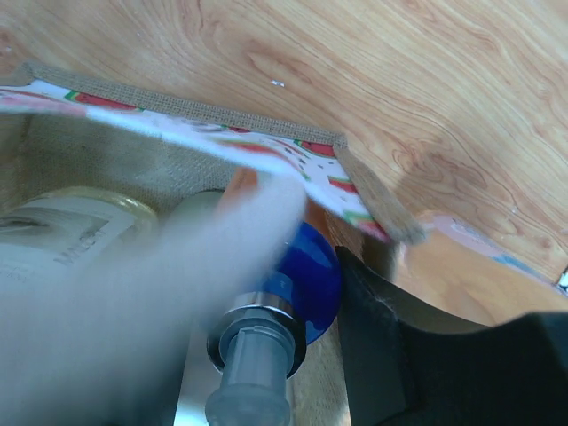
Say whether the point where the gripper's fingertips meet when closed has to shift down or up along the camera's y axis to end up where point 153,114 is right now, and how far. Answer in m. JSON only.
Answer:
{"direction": "up", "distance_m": 0.086}

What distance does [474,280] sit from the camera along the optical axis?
0.186m

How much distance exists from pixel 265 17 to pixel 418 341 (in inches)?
8.92

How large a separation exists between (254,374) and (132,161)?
0.702ft

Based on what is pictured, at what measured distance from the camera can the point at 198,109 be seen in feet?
0.792

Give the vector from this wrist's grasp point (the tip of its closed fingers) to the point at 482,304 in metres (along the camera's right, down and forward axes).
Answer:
(0.108, 0.028, 0.023)

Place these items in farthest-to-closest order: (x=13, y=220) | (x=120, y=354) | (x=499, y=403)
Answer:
(x=13, y=220)
(x=120, y=354)
(x=499, y=403)

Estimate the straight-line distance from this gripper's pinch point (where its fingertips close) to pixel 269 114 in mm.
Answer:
130

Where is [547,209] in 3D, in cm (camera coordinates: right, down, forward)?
(21.7, -0.1, 27.8)

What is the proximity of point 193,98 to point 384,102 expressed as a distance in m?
0.135

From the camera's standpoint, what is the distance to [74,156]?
24.9 cm

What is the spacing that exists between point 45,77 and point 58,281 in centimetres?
15.4

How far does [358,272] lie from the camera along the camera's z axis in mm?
110

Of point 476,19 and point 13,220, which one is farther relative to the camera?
point 476,19

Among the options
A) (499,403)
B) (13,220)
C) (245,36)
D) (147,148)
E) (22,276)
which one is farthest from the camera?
(147,148)

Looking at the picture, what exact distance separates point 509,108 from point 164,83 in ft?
0.814

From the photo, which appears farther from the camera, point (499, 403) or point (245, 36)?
point (245, 36)

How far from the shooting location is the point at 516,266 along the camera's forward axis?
197mm

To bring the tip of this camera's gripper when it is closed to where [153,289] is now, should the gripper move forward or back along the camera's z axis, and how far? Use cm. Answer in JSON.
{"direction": "back", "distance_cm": 5.3}

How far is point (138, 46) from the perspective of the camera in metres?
0.227

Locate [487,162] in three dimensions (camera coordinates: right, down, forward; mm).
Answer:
(159, -37, 263)

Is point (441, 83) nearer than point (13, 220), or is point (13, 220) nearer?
point (13, 220)

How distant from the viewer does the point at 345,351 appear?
0.362ft

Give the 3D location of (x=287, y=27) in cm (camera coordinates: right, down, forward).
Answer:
(0.4, -12.1, 22.6)

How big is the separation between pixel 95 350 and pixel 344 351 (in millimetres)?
77

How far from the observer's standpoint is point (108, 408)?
0.231 ft

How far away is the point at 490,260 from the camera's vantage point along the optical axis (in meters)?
0.199
